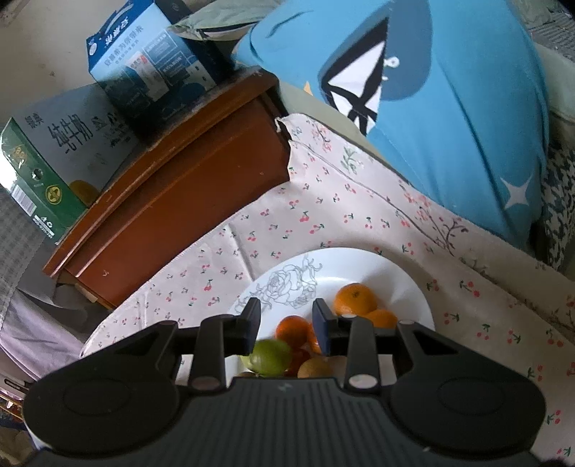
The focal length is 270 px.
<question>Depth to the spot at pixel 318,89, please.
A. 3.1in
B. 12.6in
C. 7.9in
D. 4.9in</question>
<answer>C</answer>
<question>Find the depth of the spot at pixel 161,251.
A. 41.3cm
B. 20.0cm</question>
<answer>A</answer>
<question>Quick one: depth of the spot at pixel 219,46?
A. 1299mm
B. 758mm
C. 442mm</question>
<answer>C</answer>
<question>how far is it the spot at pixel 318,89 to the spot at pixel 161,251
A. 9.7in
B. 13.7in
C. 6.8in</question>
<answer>B</answer>
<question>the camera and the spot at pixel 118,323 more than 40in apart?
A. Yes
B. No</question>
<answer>B</answer>
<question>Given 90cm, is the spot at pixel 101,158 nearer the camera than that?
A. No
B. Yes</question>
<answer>B</answer>
